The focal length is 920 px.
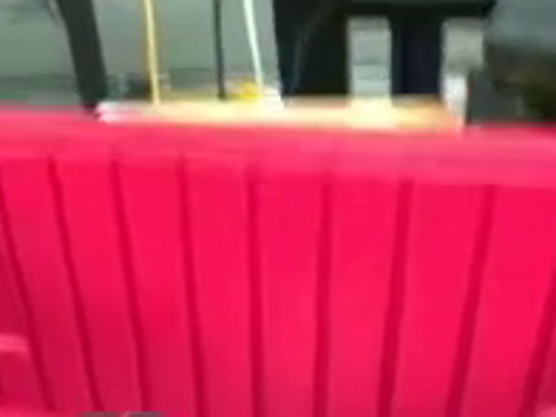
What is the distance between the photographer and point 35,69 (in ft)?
10.204

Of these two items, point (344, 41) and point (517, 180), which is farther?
point (344, 41)

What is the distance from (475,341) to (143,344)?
0.542 ft

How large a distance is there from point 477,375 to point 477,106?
319mm

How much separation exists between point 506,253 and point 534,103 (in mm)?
291

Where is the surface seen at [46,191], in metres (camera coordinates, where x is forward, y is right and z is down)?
(0.446, -0.113, -0.009)

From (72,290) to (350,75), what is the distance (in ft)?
2.099

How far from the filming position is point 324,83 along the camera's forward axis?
3.457ft

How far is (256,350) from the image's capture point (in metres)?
0.484

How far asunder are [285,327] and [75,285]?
0.364 ft

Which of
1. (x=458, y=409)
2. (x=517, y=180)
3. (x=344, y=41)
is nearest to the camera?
(x=517, y=180)

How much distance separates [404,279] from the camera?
1.452 ft

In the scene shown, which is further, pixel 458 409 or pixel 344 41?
pixel 344 41

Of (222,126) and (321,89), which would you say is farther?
(321,89)

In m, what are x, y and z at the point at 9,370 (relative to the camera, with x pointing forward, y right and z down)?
(0.527, -0.158, 0.096)

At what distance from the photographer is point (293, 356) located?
1.572 ft

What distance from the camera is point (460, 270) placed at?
1.424ft

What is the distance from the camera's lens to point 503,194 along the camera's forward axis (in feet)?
1.344

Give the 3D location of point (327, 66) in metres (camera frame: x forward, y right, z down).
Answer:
(1.041, 0.045, -0.149)

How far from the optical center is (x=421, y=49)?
994 mm

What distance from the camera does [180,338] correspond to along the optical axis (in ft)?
1.595

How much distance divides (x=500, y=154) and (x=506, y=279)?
0.192 feet

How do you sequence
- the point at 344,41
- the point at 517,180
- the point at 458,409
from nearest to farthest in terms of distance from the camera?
the point at 517,180 < the point at 458,409 < the point at 344,41
